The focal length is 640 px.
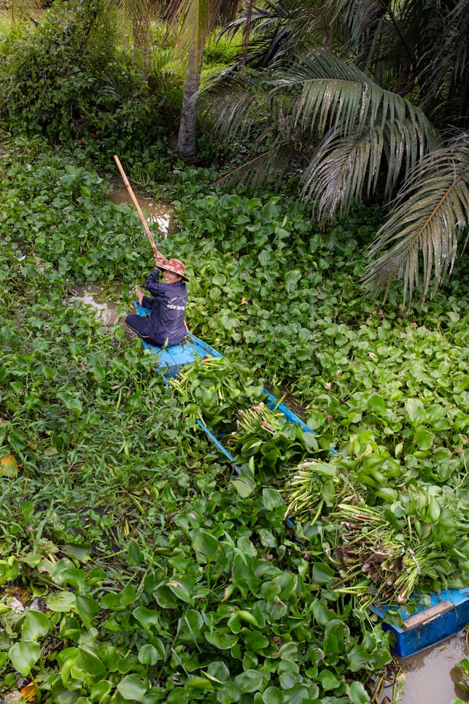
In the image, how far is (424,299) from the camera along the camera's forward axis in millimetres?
4706

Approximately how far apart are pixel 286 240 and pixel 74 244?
167 cm

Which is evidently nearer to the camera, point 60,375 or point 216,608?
point 216,608

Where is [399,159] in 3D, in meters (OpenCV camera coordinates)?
(1.19, -1.38, 4.67)

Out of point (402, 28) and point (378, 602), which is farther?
point (402, 28)

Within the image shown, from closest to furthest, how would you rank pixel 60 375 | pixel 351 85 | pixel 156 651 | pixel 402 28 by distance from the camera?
pixel 156 651, pixel 60 375, pixel 351 85, pixel 402 28

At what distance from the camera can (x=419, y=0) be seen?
5442 millimetres

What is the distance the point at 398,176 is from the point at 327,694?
14.4 feet

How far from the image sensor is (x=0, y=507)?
292 centimetres

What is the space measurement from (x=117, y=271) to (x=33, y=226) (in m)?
0.82

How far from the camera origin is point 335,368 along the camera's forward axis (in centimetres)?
402

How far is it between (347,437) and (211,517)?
3.30 ft

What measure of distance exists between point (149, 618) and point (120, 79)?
5.91 metres

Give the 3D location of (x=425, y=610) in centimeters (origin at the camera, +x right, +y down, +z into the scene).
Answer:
(81, 109, 269)

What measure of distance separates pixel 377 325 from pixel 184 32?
8.48ft

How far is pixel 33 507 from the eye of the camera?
113 inches

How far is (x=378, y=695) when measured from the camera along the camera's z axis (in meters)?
2.54

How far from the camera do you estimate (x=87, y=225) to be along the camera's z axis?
5036 millimetres

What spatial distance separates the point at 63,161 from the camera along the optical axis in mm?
5995

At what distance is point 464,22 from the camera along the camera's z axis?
205 inches

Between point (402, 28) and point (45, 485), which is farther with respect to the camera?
point (402, 28)

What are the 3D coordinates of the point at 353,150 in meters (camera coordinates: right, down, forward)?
(0.87, -1.47, 4.74)

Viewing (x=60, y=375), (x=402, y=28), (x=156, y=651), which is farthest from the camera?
(x=402, y=28)
